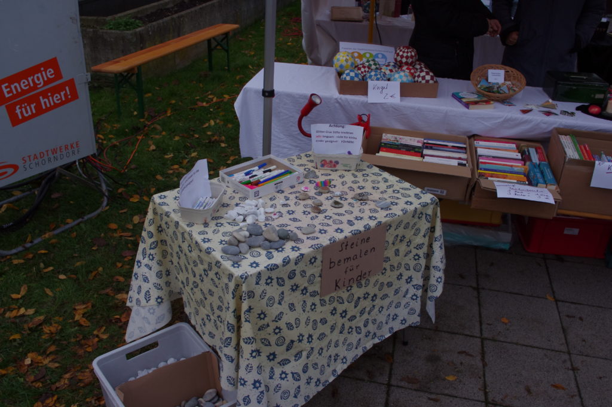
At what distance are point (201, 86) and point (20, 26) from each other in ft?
11.2

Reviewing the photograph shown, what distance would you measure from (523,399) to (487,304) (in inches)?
27.3

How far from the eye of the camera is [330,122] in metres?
3.32

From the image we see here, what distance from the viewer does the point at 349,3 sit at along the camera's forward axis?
6.35 m

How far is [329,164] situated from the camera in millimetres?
2479

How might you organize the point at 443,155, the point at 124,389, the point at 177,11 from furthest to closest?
the point at 177,11
the point at 443,155
the point at 124,389

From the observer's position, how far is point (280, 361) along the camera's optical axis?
1.94 meters

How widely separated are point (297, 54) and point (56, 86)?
5.11 m

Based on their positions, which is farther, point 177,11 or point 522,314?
point 177,11

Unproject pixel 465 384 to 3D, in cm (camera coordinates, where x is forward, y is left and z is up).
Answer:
(244, -77, -88)

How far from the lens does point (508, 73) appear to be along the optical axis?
3354 mm

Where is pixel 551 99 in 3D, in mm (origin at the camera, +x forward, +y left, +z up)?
(3346, -1637, 690)

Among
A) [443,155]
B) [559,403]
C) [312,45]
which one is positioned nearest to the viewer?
[559,403]

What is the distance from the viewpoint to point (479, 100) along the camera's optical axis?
3135 mm

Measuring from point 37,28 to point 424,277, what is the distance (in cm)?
250

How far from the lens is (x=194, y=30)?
7016mm

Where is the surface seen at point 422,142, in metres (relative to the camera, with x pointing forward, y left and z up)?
(2.99, -0.69, 0.36)

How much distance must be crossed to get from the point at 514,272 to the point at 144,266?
232cm

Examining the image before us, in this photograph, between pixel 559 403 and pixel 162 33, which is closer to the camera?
pixel 559 403

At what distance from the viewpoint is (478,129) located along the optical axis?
313cm

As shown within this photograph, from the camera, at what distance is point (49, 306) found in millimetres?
2867

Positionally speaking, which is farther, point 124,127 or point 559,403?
point 124,127

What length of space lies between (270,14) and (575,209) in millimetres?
1892
